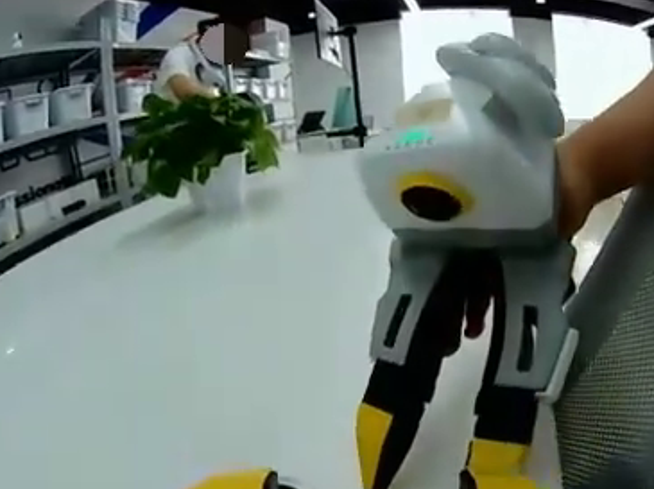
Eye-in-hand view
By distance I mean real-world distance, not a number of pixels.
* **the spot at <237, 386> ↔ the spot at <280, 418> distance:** 0.052 metres
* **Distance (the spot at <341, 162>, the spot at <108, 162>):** 2.015 metres
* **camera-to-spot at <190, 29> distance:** 3.369 metres
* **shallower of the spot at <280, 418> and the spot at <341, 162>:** the spot at <280, 418>
